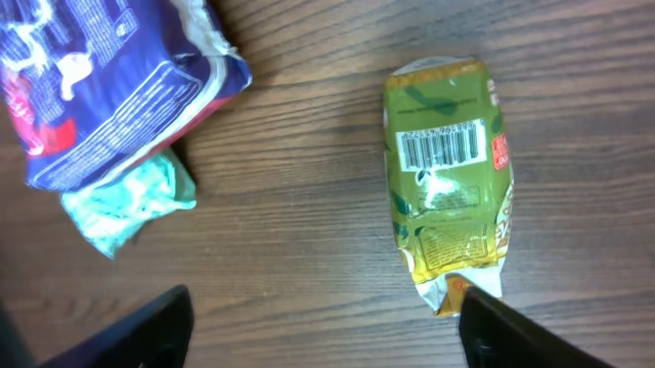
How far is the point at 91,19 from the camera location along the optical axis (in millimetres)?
153

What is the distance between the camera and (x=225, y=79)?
0.164m

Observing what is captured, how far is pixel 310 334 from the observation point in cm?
27.3

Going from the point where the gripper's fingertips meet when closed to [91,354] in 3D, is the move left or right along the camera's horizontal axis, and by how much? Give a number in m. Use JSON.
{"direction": "left", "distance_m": 0.041}

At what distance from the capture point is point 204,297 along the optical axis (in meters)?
0.292

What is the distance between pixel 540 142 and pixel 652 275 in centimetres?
10.2

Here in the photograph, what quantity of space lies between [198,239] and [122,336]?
8.58 inches

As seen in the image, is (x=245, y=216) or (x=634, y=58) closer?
(x=634, y=58)

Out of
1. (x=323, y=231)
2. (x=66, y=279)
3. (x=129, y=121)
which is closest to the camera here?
(x=129, y=121)

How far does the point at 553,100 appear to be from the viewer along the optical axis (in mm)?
175

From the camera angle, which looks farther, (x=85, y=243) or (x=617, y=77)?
(x=85, y=243)

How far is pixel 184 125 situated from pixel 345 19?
107 mm

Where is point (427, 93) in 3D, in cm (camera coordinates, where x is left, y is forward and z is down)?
(-4.3, 13.8, -3.7)

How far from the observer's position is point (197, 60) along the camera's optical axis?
15.2 cm

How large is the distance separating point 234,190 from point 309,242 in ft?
0.221

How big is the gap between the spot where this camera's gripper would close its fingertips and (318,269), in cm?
15.8

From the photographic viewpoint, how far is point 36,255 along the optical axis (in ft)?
1.101

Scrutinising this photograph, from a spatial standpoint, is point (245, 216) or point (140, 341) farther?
point (245, 216)

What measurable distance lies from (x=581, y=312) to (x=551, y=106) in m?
0.133

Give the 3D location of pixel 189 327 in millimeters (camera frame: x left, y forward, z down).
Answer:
(38, 94, 41)

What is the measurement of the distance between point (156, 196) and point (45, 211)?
6.68 inches

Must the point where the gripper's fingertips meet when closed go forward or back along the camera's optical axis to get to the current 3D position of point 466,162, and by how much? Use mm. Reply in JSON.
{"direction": "forward", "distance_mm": 42}

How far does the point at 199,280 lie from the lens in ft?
0.941

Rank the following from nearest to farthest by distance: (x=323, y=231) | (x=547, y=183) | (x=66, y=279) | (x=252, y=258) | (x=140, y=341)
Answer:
(x=140, y=341), (x=547, y=183), (x=323, y=231), (x=252, y=258), (x=66, y=279)

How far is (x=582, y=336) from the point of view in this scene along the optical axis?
0.698 ft

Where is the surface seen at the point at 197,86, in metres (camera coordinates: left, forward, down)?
(0.059, 0.152, -0.044)

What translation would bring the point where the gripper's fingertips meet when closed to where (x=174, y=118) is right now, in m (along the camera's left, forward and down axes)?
(0.072, 0.064, -0.066)
